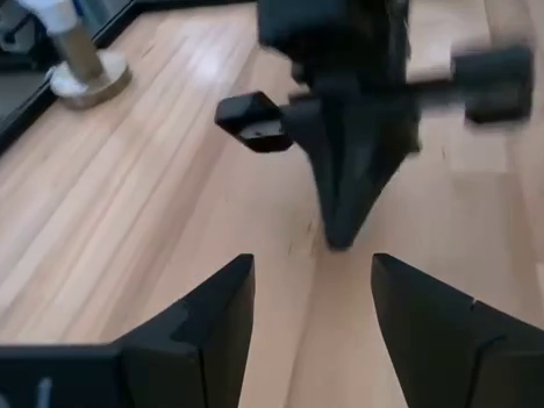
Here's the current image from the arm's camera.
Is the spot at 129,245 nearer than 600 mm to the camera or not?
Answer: yes
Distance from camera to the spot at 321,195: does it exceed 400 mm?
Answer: no
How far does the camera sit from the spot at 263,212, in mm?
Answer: about 306 mm
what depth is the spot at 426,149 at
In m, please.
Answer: about 0.316 m
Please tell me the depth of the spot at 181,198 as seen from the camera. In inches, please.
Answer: about 13.2 in
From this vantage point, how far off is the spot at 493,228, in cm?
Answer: about 25.5 cm
